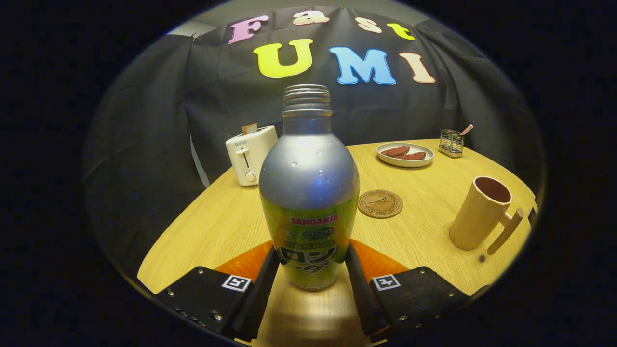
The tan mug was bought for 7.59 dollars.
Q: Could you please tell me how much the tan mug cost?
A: 7.59 dollars.
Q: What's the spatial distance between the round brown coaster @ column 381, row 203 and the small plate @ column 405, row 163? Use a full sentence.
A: From the round brown coaster @ column 381, row 203 to the small plate @ column 405, row 163 it is 20.2 cm.
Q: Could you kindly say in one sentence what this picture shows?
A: The picture shows a fisheye view of a gripper at a metal bottle on a wooden table set with a few kitchen items.
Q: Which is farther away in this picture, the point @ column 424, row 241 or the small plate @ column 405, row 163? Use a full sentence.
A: In terms of distance to the camera, between the point @ column 424, row 241 and the small plate @ column 405, row 163 the larger belongs to the small plate.
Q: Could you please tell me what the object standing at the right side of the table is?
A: It is a light tan mug with a handle.
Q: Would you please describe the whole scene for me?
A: A gripper is positioned around a silver and green metal bottle on a light wooden table. Around it are a white toaster, a round coaster, a plate of reddish-brown food, a small wire holder and a tan mug. Behind the table, colourful letters reading "Fast UMI" are fixed to a dark cloth.
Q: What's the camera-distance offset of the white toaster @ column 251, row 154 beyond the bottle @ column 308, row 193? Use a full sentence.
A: The front-to-back separation from the bottle @ column 308, row 193 back to the white toaster @ column 251, row 154 is 31.8 cm.
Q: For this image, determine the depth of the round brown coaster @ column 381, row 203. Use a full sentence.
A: Along the camera's viewing axis, the round brown coaster @ column 381, row 203 is 28.4 cm out.
